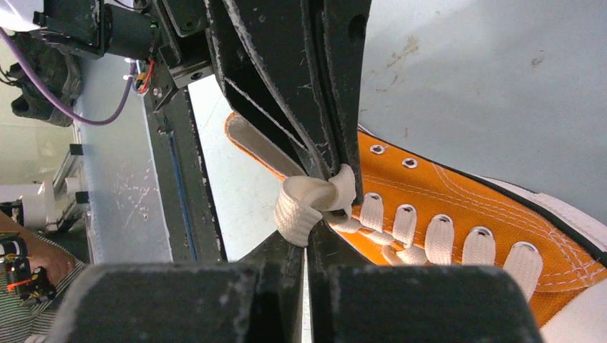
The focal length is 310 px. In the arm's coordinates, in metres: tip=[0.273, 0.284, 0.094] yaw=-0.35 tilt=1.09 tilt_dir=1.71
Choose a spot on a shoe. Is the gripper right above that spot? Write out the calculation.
Shoe: pixel (441, 216)
Going straight down, the gripper lands at: (389, 198)
Gap right in the image ≈ 0.050 m
Gap up in the image ≈ -0.004 m
Image right, in the arm's axes = (cos(yaw), sin(yaw)) = (cos(-0.35), sin(-0.35)) = (0.939, -0.343)
Image up, in the arm's axes = (-sin(yaw), cos(yaw)) = (0.343, 0.939)
Move = gap right × image right + gap up × image up = 0.050 × (0.939, -0.343) + (-0.004) × (0.343, 0.939) = (0.046, -0.021) m
Target = tip + move = (0.273, 0.284) + (0.046, -0.021) = (0.319, 0.263) m
Length of the move = √(0.046² + (-0.021)²) = 0.051 m
Lined up (within 0.02 m)? 0.051 ≥ 0.02, so no
